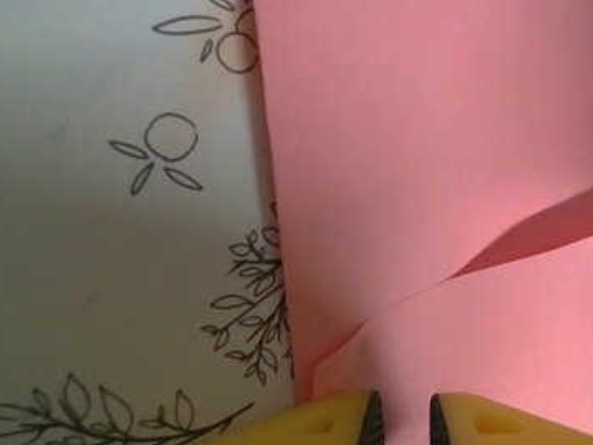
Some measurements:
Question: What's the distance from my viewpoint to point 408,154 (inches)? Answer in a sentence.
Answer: It's about 3.5 inches away.

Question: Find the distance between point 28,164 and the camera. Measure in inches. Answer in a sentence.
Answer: It's roughly 2.7 inches from the lens.

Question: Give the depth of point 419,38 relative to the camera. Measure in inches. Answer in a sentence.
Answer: The depth is 3.4 inches.

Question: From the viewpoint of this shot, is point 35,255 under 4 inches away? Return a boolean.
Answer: true

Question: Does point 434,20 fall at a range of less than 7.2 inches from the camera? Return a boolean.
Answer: true

